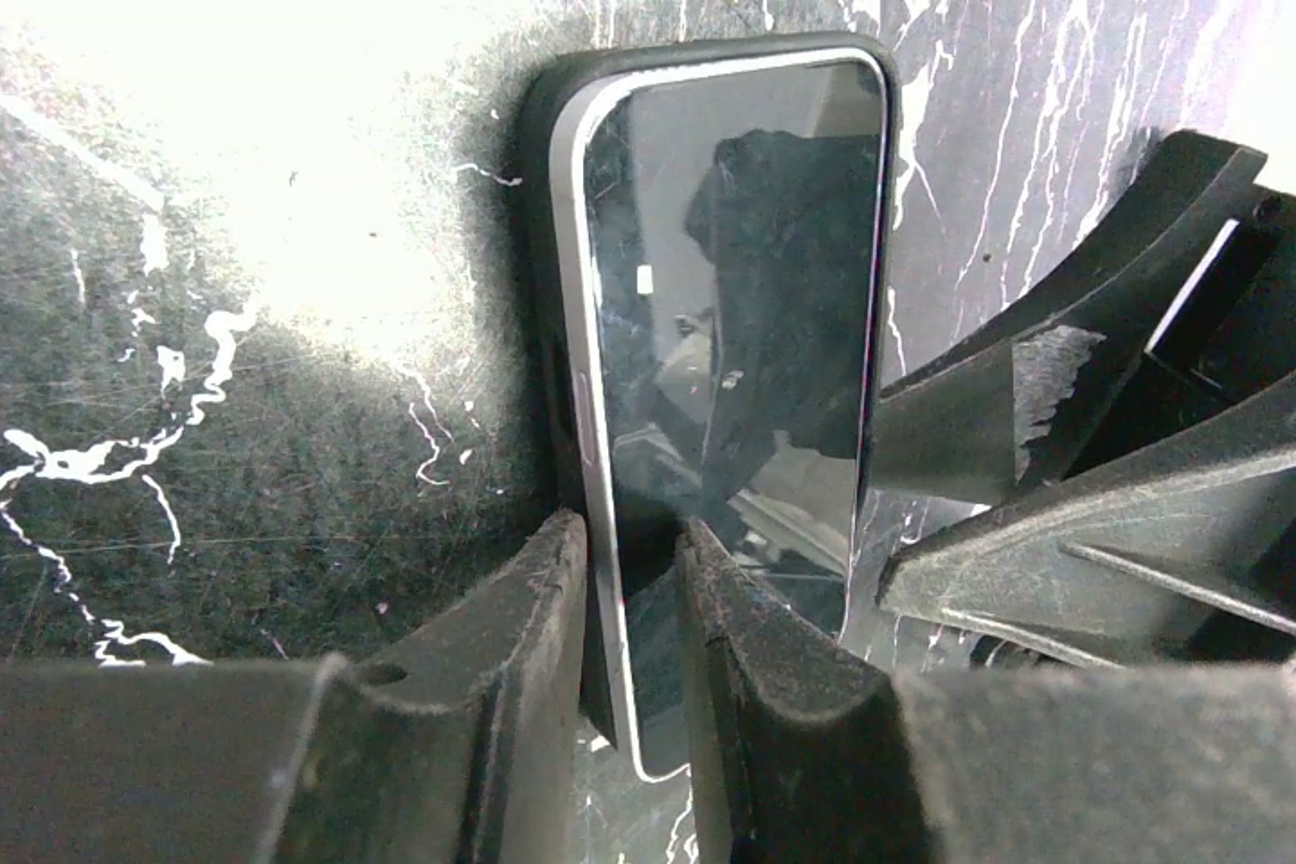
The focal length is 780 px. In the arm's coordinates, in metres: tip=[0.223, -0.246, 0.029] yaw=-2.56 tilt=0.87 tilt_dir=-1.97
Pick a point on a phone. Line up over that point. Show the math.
Phone: at (710, 144)
Where the gripper would land: (628, 532)
Gap right in the picture: about 0.012 m
Gap up in the picture: about 0.069 m
Picture right, in the arm's axes = (cos(yaw), sin(yaw)) = (cos(-2.56), sin(-2.56)) = (-0.836, -0.549)
Picture up, in the arm's axes = (-sin(yaw), cos(yaw)) = (0.549, -0.836)
Move = gap right * picture right + gap up * picture up = 0.012 * (-0.836, -0.549) + 0.069 * (0.549, -0.836) = (0.028, -0.064) m
New position = tip + move = (0.223, -0.246) + (0.028, -0.064) = (0.251, -0.310) m
Distance to move = sqrt(0.028^2 + (-0.064)^2) = 0.070 m
Lined up to begin with (within 0.02 m)? 0.070 >= 0.02, so no
